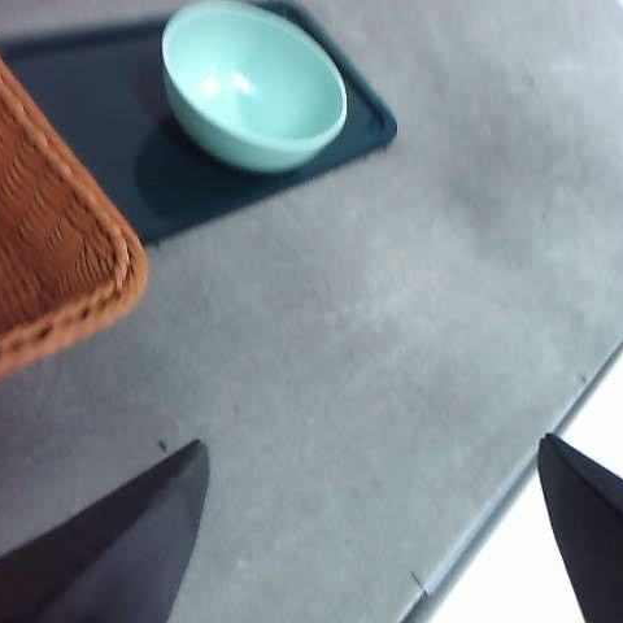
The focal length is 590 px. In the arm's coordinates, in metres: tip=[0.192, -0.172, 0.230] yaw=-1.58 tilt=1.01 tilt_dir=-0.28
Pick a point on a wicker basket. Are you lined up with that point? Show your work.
Wicker basket: pixel (49, 265)
Spot straight below the gripper: (208, 603)
Error right in the picture: about -0.108 m
Error up in the picture: about 0.147 m
Picture right, in the arm's axes = (cos(yaw), sin(yaw)) = (cos(-1.58), sin(-1.58)) = (-0.009, -1.000)
Picture up, in the arm's axes = (-sin(yaw), cos(yaw)) = (1.000, -0.009)
Move = error right * picture right + error up * picture up = -0.108 * (-0.009, -1.000) + 0.147 * (1.000, -0.009) = (0.148, 0.107) m
Goal = tip + move = (0.192, -0.172) + (0.148, 0.107) = (0.340, -0.065) m
Distance to move = sqrt(0.148^2 + 0.107^2) = 0.183 m
Lined up (within 0.02 m)? 0.183 >= 0.02, so no
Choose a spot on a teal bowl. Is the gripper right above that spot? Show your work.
Teal bowl: pixel (255, 90)
Spot straight below the gripper: (208, 603)
Error right in the picture: about -0.024 m (measured in the arm's xy plane; from this camera angle, the point appears right of the landing spot)
Error up in the picture: about 0.336 m
Picture right, in the arm's axes = (cos(yaw), sin(yaw)) = (cos(-1.58), sin(-1.58)) = (-0.009, -1.000)
Picture up, in the arm's axes = (-sin(yaw), cos(yaw)) = (1.000, -0.009)
Move = error right * picture right + error up * picture up = -0.024 * (-0.009, -1.000) + 0.336 * (1.000, -0.009) = (0.336, 0.021) m
Goal = tip + move = (0.192, -0.172) + (0.336, 0.021) = (0.528, -0.151) m
Distance to move = sqrt(0.336^2 + 0.021^2) = 0.337 m
Lined up (within 0.02 m)? 0.337 >= 0.02, so no
